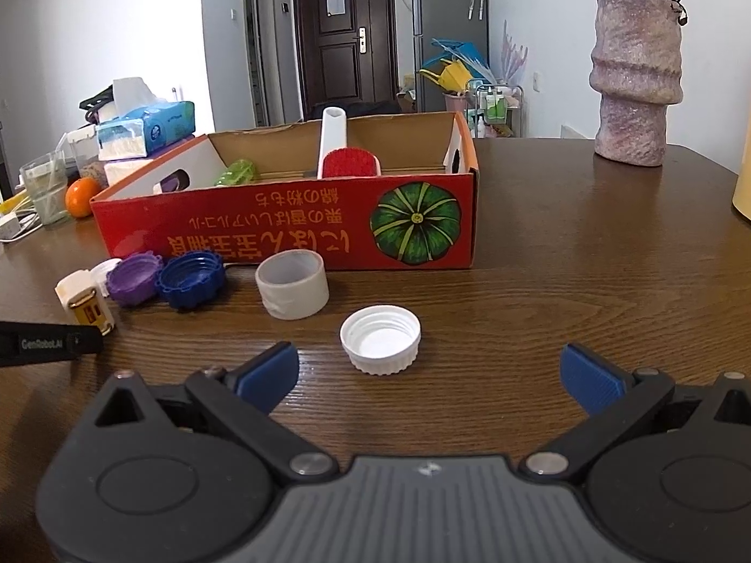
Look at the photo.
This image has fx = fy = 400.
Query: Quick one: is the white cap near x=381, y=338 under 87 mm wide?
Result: Yep
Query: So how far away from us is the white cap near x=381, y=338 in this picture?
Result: 20.1 cm
